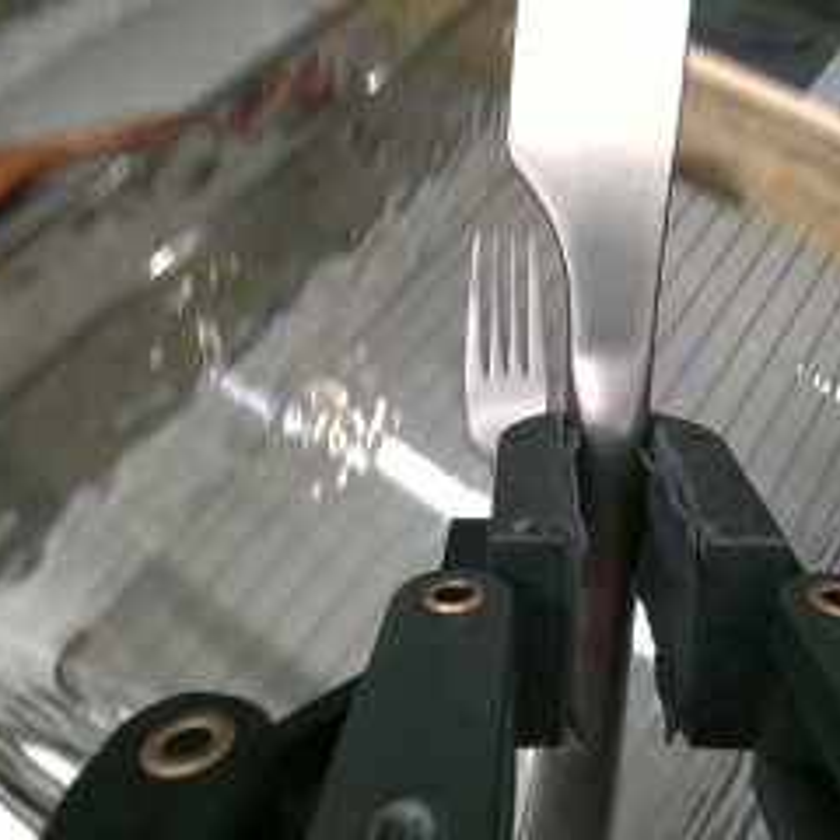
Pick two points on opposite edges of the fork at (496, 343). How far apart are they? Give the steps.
Actual size ≈ 2.4 cm
Edge pixels: (467, 343), (544, 343)
Size in the image = 544 - 467 = 77 px
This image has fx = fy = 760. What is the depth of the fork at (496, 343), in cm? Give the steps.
Distance from the camera = focal length · actual size / size in the image = 760 · 2.4 / 77 = 23.7 cm
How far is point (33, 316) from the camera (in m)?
0.162
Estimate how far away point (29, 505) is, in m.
0.174
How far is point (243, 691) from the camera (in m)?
0.187
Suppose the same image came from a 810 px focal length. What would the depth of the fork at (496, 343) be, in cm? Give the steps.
Distance from the camera = focal length · actual size / size in the image = 810 · 2.4 / 77 = 25.2 cm
